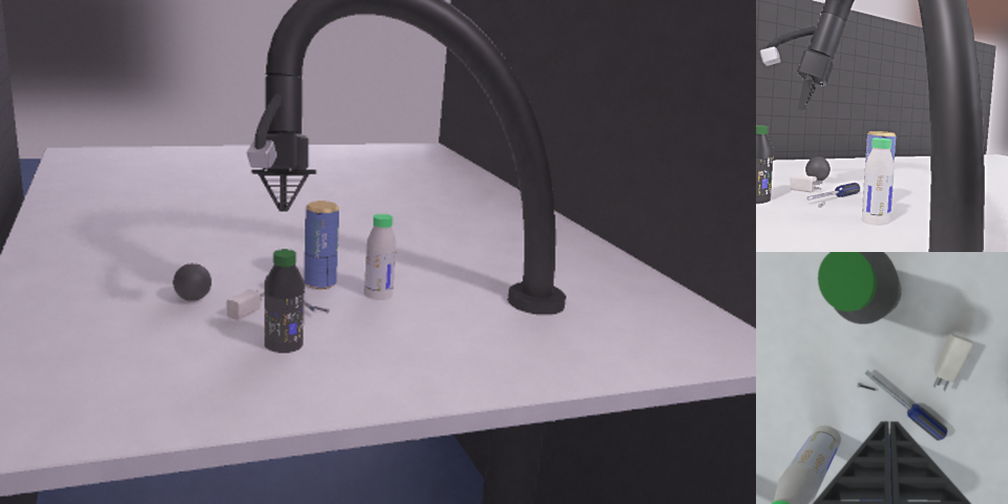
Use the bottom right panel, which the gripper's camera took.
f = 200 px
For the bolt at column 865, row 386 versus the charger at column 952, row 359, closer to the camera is the charger.
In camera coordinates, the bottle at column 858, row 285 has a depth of 104 mm.
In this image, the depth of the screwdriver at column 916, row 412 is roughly 252 mm.
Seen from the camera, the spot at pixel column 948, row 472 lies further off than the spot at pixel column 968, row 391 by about 51 mm.
